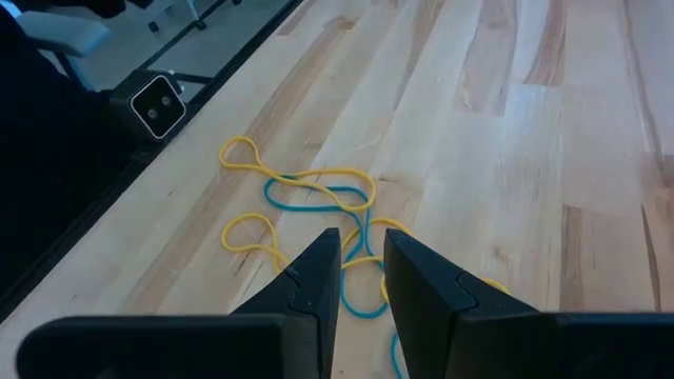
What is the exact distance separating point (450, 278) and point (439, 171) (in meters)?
0.188

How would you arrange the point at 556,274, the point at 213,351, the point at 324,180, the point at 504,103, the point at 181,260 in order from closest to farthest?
the point at 213,351 < the point at 556,274 < the point at 181,260 < the point at 324,180 < the point at 504,103

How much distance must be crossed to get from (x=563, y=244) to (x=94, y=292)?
0.298 meters

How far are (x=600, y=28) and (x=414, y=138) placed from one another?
0.794ft

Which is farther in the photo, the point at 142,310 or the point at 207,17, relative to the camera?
the point at 207,17

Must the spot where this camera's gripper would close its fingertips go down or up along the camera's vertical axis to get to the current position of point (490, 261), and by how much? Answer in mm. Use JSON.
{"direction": "down", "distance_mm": 26}

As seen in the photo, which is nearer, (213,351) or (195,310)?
(213,351)

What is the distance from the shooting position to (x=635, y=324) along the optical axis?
3.5cm

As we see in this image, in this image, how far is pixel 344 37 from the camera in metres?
0.391

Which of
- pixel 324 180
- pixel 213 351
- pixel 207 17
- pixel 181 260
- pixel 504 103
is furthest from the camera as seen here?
pixel 207 17

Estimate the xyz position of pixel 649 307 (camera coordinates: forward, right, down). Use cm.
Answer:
(17.7, 16.3, 6.3)

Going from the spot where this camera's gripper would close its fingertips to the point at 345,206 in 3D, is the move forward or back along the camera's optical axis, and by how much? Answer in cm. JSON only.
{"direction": "forward", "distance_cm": 13.0}

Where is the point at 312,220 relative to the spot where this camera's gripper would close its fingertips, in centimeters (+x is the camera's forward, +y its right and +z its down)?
(12.9, -2.6, 0.4)

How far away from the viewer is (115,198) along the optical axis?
0.902 ft

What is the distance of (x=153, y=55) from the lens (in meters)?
2.122

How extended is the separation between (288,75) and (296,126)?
83 millimetres

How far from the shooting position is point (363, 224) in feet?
0.755

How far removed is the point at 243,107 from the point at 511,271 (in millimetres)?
263

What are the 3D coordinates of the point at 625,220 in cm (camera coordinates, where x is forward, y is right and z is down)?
(20.9, 17.8, 2.0)

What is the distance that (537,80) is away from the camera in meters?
0.302

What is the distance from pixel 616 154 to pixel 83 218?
1.311ft

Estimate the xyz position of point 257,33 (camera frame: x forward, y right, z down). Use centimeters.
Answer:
(42.3, -9.6, -19.1)

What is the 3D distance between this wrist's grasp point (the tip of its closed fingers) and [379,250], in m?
0.111

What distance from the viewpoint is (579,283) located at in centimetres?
18.9

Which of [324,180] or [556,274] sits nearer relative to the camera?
[556,274]

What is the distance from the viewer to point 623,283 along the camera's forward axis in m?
0.186

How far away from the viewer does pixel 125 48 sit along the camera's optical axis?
7.311 feet
